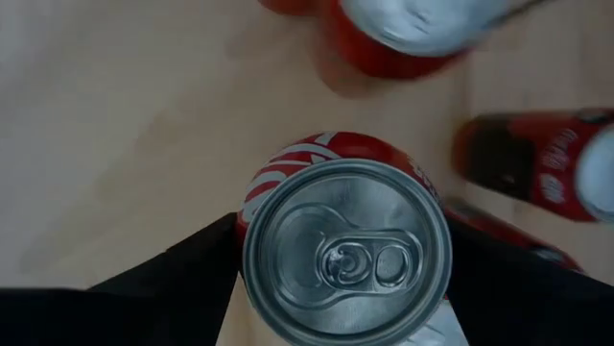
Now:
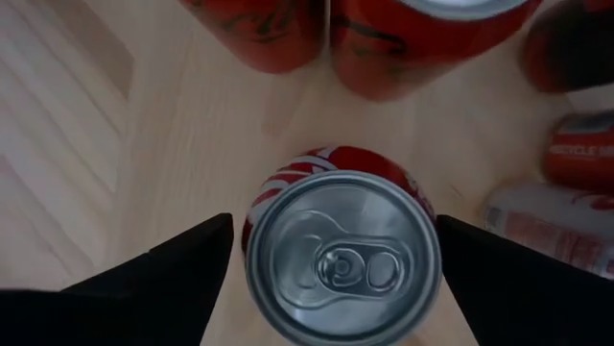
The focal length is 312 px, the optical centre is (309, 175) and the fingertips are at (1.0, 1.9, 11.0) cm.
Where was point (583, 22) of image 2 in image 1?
[497, 135]
